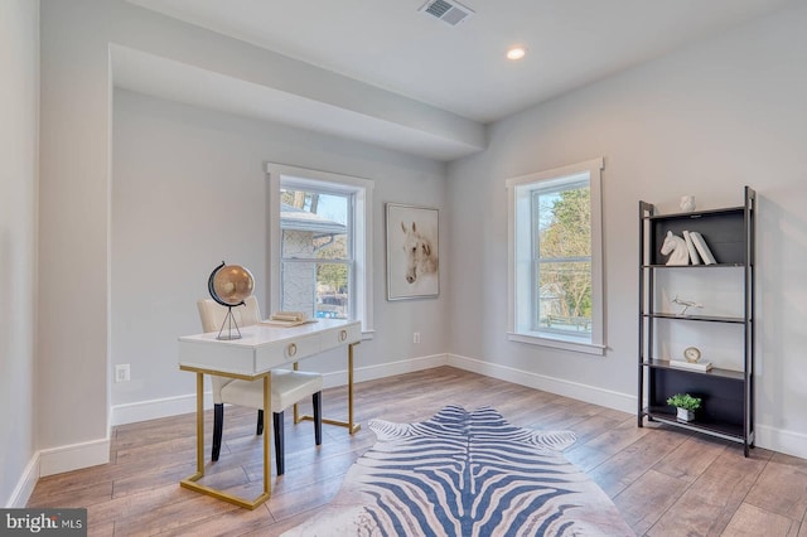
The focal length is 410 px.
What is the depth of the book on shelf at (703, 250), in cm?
276.0
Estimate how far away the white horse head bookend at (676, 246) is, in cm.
287.7
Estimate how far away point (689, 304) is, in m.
2.926
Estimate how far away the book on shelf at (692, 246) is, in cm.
278.6
